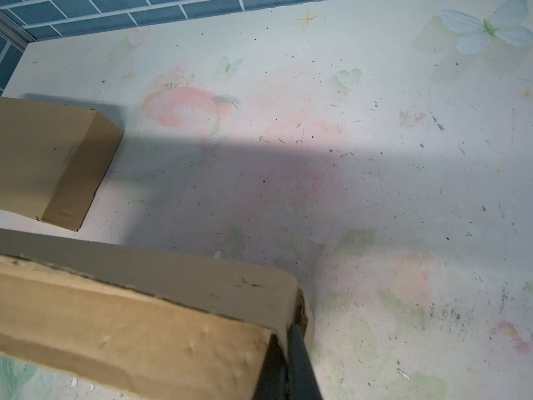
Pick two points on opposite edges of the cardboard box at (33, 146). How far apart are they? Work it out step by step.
True size ≈ 16.4 cm
Edge pixels: (13, 211), (47, 103)
Apparent size = sqrt((47 - 13)^2 + (211 - 103)^2) = 113 px
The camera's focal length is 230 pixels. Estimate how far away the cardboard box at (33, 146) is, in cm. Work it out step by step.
Distance from the camera = focal length * true size / apparent size = 230 * 16.4 / 113 = 33.4 cm
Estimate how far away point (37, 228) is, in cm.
36.3
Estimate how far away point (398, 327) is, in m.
0.23
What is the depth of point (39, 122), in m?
0.35
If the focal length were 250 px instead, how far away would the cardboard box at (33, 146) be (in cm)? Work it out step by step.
Distance from the camera = focal length * true size / apparent size = 250 * 16.4 / 113 = 36.3 cm
